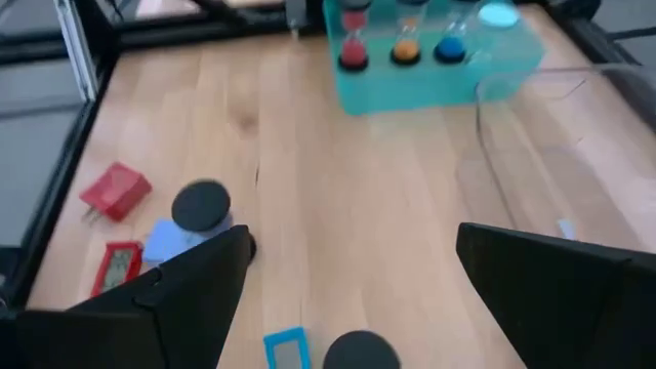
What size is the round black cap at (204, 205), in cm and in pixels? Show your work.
Actual size ≈ 4.6 cm
Opposite edges: (172, 205), (230, 205)
Apparent size = 230 − 172 = 58 px
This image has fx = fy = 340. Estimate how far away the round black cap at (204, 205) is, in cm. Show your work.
Depth = focal length × actual size ÷ apparent size = 340 × 4.6 ÷ 58 = 27.0 cm
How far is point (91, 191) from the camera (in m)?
0.366
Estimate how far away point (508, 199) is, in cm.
36.2
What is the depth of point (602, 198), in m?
0.356
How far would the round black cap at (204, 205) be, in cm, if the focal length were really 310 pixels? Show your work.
Depth = focal length × actual size ÷ apparent size = 310 × 4.6 ÷ 58 = 24.6 cm
